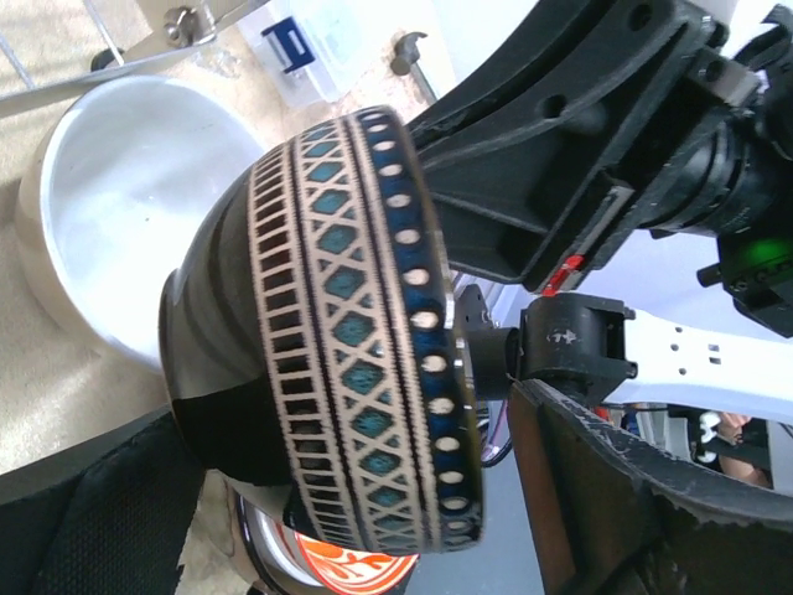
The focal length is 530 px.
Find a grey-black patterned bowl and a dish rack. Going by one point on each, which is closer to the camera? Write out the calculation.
Grey-black patterned bowl: at (316, 350), depth: about 8.8 cm
Dish rack: at (188, 24), depth: about 20.1 cm
Depths: 8.8 < 20.1
Closer to the camera: grey-black patterned bowl
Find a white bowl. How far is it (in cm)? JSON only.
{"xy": [145, 151], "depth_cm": 22.9}
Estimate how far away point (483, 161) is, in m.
0.170
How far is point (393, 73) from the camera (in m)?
0.472
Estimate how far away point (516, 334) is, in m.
0.451
